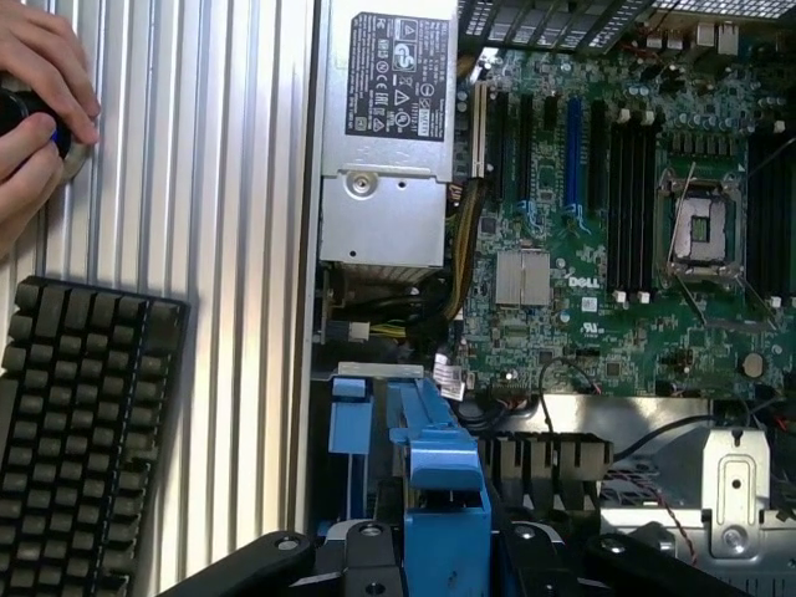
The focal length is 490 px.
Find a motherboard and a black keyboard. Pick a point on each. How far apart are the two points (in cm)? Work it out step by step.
Motherboard: at (634, 251), depth ≈ 40.0 cm
Black keyboard: at (90, 360), depth ≈ 35.8 cm
Difference in the image plane ≈ 43.0 cm
Depth difference = 40.0 - 35.8 = 4.2 cm
Total distance = √(difference in the image plane² + depth difference²) = √(43.0² + 4.2²) = 43.2 cm
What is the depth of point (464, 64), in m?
0.33
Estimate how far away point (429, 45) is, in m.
0.25
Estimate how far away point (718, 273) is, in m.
0.40
